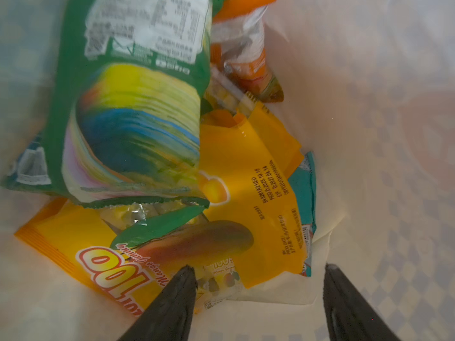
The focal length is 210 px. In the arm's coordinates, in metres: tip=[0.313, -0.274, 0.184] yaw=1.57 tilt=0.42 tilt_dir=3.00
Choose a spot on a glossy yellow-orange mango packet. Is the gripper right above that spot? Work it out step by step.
Glossy yellow-orange mango packet: at (245, 187)
Where the gripper would land: (250, 221)
Gap right in the image ≈ -0.004 m
Gap up in the image ≈ 0.027 m
Image right, in the arm's axes = (cos(yaw), sin(yaw)) = (cos(1.57), sin(1.57)) = (0.001, 1.000)
Image up, in the arm's axes = (-sin(yaw), cos(yaw)) = (-1.000, 0.001)
Move = gap right × image right + gap up × image up = -0.004 × (0.001, 1.000) + 0.027 × (-1.000, 0.001) = (-0.027, -0.004) m
New position = tip + move = (0.313, -0.274) + (-0.027, -0.004) = (0.286, -0.278) m
Distance to move = √((-0.027)² + (-0.004)²) = 0.027 m
Lined up (within 0.02 m)? 0.027 ≥ 0.02, so no
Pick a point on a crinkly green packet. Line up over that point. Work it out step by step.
Crinkly green packet: at (132, 107)
Where the gripper would land: (250, 221)
Gap right in the image ≈ -0.057 m
Gap up in the image ≈ 0.072 m
Image right, in the arm's axes = (cos(yaw), sin(yaw)) = (cos(1.57), sin(1.57)) = (0.001, 1.000)
Image up, in the arm's axes = (-sin(yaw), cos(yaw)) = (-1.000, 0.001)
Move = gap right × image right + gap up × image up = -0.057 × (0.001, 1.000) + 0.072 × (-1.000, 0.001) = (-0.072, -0.057) m
New position = tip + move = (0.313, -0.274) + (-0.072, -0.057) = (0.241, -0.331) m
Distance to move = √((-0.072)² + (-0.057)²) = 0.092 m
Lined up before the move (within 0.02 m)? 0.092 ≥ 0.02, so no
